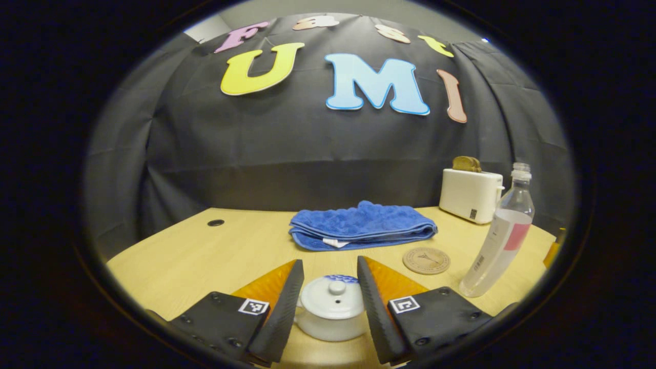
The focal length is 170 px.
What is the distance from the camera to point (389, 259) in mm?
258

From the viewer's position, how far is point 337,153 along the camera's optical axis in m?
0.49

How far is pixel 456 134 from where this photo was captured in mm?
467

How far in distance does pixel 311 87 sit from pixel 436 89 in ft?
1.63

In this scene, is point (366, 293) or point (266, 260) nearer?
point (366, 293)

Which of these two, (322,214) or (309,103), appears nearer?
(322,214)

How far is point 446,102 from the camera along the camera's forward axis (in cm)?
44.4

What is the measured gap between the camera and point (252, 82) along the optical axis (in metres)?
0.43

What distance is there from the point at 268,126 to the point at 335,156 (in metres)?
0.24

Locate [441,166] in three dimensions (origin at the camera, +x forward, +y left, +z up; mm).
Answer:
(487, -413, 83)

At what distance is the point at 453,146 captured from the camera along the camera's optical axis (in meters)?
0.47

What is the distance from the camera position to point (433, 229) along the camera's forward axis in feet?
0.93

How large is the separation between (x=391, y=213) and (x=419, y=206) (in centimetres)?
21.9

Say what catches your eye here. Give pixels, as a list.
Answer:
- teapot [330,317]

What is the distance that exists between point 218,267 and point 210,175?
41.2cm

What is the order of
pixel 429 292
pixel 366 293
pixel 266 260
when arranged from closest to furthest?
pixel 429 292 < pixel 366 293 < pixel 266 260

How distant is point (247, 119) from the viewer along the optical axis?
458 mm

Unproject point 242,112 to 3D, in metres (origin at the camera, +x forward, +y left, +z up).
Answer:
(0.452, 0.289, 0.289)
